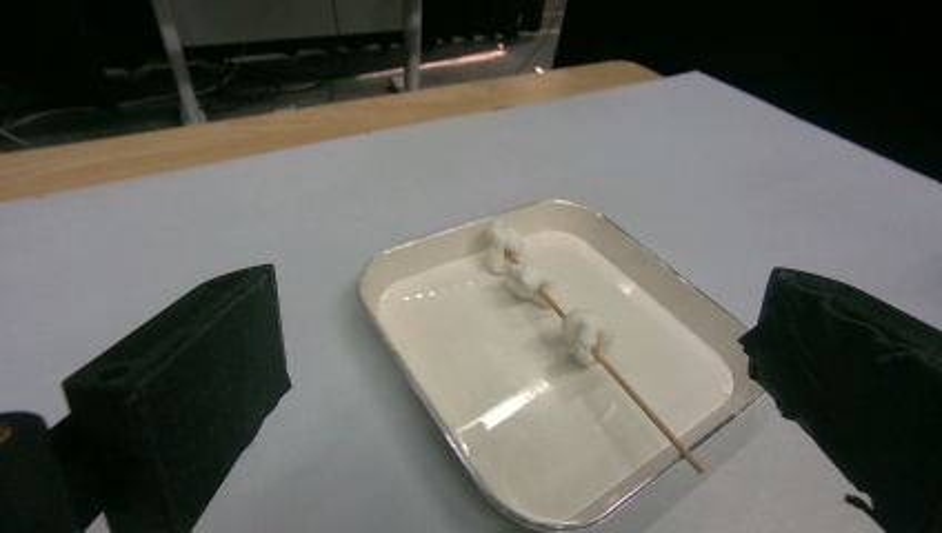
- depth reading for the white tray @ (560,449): 19 cm
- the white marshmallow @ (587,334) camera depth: 21 cm
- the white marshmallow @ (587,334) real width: 2 cm
